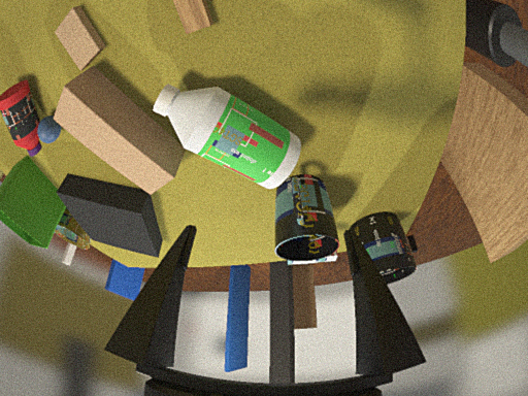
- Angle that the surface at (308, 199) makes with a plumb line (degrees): 2
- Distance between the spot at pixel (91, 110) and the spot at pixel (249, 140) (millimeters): 170
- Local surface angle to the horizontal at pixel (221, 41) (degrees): 0
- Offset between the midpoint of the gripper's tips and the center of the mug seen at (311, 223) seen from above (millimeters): 162
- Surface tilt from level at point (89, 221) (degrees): 0
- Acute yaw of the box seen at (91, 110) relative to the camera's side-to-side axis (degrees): 57
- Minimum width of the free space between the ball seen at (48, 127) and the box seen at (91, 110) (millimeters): 60
